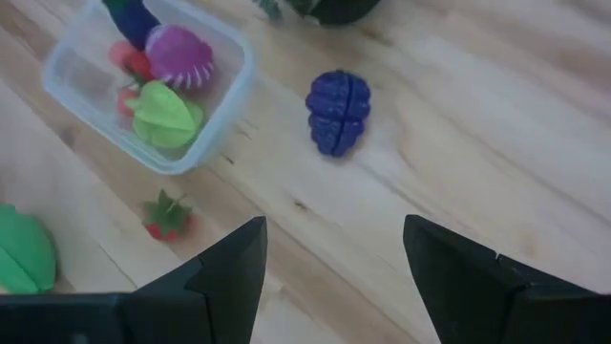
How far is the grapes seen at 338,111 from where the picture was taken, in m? 0.218
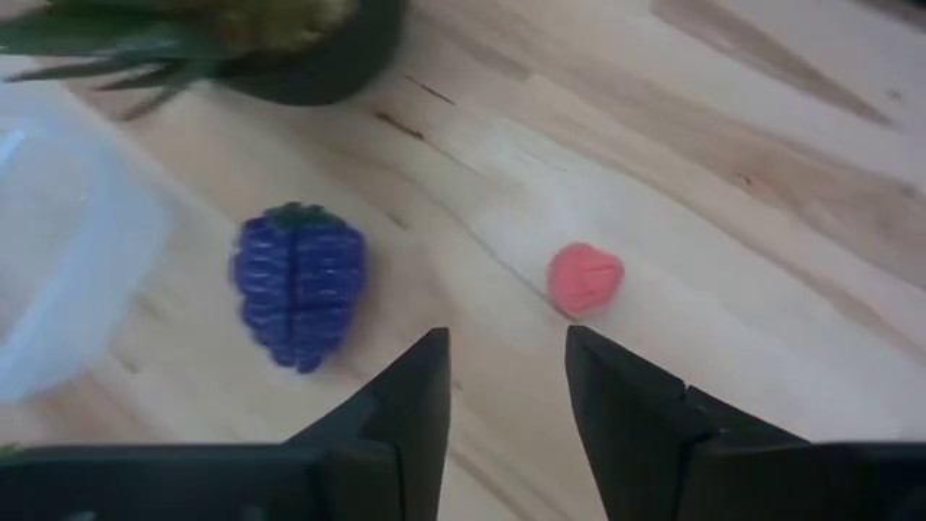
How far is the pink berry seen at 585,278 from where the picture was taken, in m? 0.166
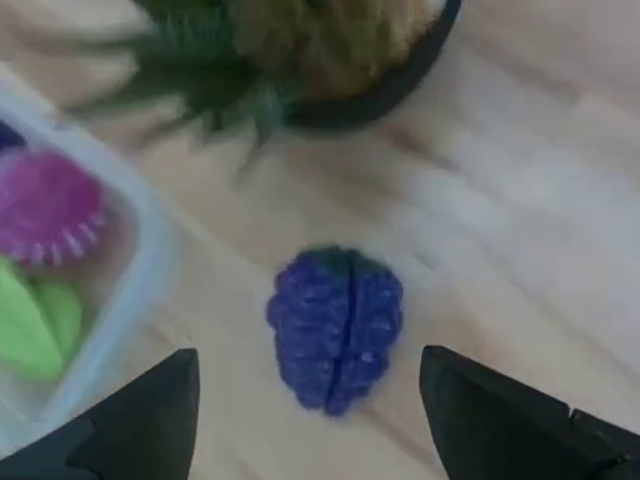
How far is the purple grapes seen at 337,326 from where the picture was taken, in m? 0.165
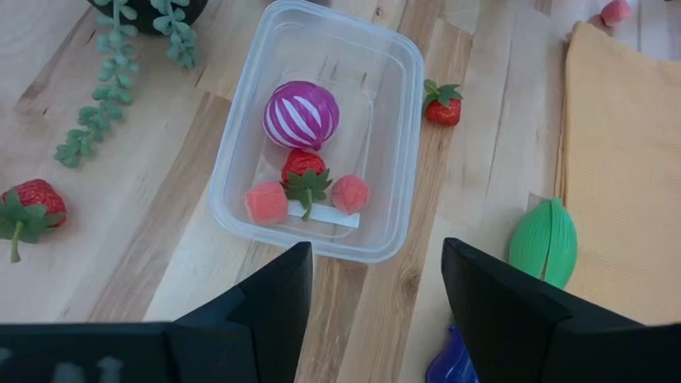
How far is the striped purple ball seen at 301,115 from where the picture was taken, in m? 0.222
